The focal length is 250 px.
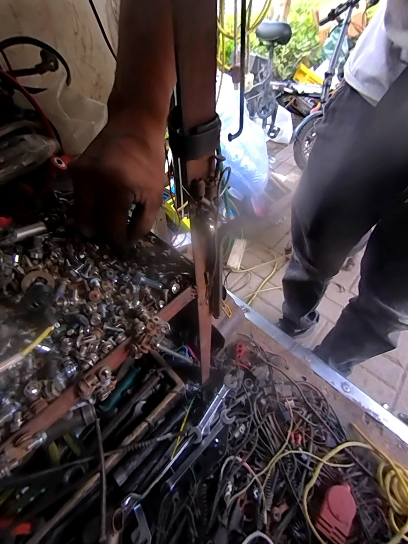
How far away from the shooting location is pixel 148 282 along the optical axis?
0.234m

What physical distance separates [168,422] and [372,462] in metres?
0.420

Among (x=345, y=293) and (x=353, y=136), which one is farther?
(x=345, y=293)

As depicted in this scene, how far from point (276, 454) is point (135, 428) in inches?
11.14

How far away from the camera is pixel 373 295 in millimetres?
525

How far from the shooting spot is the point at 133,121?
223 millimetres

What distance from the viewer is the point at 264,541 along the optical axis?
16.04 inches

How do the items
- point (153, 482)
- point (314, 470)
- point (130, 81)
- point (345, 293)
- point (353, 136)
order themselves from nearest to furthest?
point (130, 81) → point (353, 136) → point (153, 482) → point (314, 470) → point (345, 293)

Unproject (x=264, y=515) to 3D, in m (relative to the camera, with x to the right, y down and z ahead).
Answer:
(0.107, 0.427, 0.433)

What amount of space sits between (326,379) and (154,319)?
57.0 cm

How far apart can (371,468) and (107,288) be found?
621 mm

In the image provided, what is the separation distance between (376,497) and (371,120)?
65.5cm

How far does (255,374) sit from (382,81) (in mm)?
578

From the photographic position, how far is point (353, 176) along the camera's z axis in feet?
1.330

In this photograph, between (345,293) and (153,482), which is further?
(345,293)

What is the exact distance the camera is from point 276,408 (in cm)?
55.2

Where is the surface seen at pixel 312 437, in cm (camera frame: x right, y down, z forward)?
(22.7, 34.7, 51.6)

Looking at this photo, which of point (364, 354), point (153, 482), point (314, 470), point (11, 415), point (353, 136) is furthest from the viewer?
point (364, 354)

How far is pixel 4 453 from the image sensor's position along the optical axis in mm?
154

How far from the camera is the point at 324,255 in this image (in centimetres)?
57.9

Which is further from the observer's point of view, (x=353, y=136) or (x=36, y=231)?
(x=353, y=136)

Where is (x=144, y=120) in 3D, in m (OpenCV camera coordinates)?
(-0.054, -0.138, 0.224)

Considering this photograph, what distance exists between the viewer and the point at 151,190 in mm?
219
